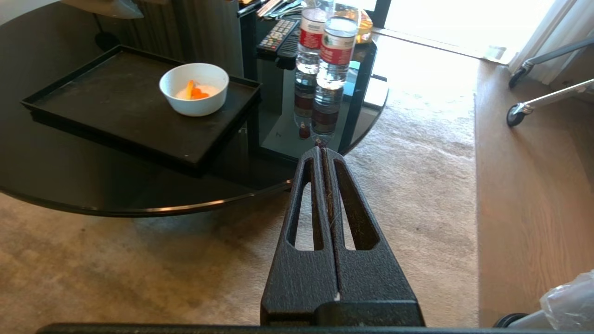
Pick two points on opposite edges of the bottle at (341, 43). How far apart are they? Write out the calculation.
True size ≈ 6.3 cm
Opposite edges: (322, 40), (354, 46)
Apparent size = sqrt((354 - 322)^2 + (46 - 40)^2) = 33 px
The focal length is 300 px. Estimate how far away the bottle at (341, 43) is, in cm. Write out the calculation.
Depth = focal length * true size / apparent size = 300 * 6.3 / 33 = 57.3 cm
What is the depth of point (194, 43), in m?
0.738
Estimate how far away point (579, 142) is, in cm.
129.6
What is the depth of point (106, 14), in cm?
81.0
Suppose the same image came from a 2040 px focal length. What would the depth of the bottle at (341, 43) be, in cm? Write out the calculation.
Depth = focal length * true size / apparent size = 2040 * 6.3 / 33 = 389.5 cm
